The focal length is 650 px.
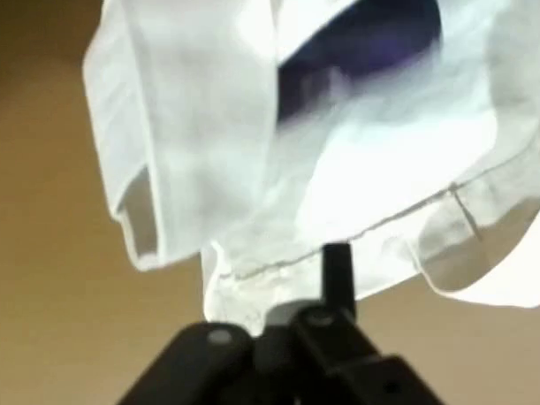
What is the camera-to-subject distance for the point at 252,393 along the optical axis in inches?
4.48

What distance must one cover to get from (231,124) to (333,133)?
163 mm

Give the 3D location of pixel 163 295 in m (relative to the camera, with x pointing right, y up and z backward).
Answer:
(-0.066, -0.059, -0.415)

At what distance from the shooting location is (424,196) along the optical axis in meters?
0.31

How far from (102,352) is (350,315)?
0.33 m

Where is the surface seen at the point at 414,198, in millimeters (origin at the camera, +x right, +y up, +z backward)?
(71, 2, -309)

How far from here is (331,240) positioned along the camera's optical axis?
32.0cm

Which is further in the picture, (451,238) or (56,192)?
(56,192)

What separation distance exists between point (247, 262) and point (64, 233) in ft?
0.55

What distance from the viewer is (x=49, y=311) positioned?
1.471 feet

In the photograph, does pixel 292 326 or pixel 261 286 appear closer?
pixel 292 326

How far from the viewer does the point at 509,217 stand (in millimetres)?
285

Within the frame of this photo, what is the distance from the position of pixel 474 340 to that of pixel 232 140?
0.768 feet

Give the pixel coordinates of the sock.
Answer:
(368,35)

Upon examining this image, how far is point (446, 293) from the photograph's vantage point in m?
0.29

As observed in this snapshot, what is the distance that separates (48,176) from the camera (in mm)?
449

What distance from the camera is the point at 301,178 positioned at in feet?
1.04

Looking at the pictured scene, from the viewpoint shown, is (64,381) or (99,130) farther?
(64,381)
